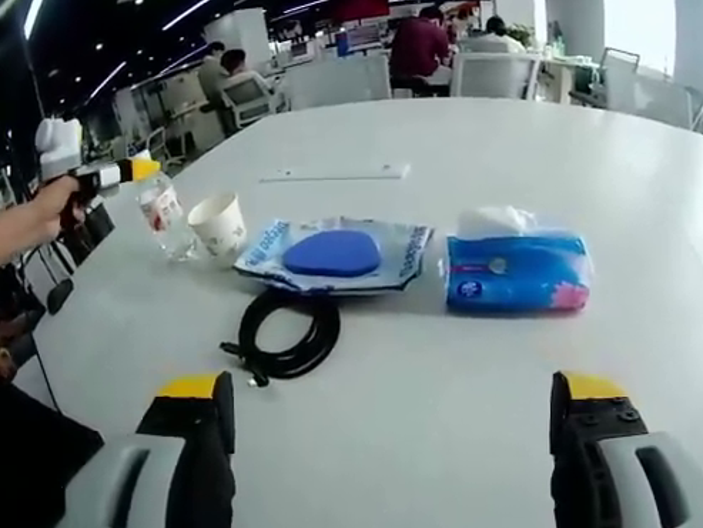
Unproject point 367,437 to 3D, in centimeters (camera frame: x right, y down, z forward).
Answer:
(0.9, 13.5, 20.7)

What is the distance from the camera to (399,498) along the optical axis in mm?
165

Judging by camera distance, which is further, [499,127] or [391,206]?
[499,127]

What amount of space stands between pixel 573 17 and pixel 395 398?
196.17 inches

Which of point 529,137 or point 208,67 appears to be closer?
point 529,137

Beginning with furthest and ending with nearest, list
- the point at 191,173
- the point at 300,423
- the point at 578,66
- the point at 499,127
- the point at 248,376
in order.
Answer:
the point at 578,66 → the point at 191,173 → the point at 499,127 → the point at 248,376 → the point at 300,423

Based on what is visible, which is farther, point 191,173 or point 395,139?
point 191,173

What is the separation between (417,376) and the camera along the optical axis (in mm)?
238

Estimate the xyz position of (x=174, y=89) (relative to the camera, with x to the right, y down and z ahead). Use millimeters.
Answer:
(-3130, -2869, 3866)

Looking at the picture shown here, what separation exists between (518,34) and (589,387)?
470.6cm

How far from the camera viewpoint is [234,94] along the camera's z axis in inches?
93.60

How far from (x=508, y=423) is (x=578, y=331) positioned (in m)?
0.116

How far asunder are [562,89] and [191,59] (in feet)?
18.906

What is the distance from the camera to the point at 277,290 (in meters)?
0.329

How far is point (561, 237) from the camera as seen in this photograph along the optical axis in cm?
23.2

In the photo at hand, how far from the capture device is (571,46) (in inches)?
99.63

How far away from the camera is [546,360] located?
0.702ft

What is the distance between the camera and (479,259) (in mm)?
263

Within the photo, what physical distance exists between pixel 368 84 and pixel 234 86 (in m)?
1.843

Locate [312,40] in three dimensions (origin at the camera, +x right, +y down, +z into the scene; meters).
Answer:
(-0.528, -2.606, 2.832)

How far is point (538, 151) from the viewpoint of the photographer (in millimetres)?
500

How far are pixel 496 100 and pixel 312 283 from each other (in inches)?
37.19

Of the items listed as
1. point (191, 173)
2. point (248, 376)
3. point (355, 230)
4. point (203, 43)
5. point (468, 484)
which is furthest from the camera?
point (203, 43)
